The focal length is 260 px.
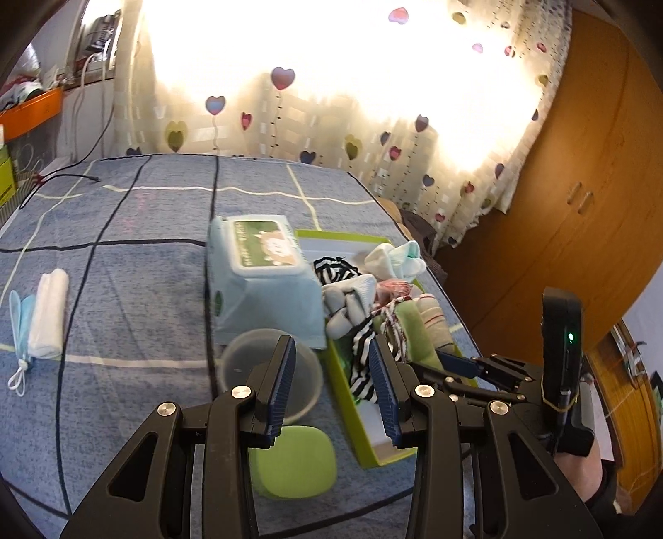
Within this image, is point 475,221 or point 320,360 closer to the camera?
point 320,360

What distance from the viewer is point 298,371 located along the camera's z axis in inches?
6.56

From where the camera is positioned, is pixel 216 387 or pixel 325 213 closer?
pixel 216 387

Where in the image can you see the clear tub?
(243, 362)

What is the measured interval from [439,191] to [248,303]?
896 mm

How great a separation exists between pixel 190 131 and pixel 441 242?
3.314ft

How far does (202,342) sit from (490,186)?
991 mm

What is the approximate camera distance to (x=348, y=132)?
2.060 feet

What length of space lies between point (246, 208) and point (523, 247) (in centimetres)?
94.7

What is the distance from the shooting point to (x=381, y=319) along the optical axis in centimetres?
22.9

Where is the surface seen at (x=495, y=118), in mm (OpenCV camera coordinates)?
(580, -556, 616)

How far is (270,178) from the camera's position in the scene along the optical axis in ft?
1.561

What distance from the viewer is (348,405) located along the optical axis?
193mm

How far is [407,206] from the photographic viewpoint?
3.075ft

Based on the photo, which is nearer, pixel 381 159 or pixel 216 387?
pixel 216 387

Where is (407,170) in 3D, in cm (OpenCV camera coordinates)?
(27.5, -38.0, 81.1)

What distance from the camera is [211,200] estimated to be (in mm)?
362

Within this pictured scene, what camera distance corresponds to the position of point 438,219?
0.936 metres
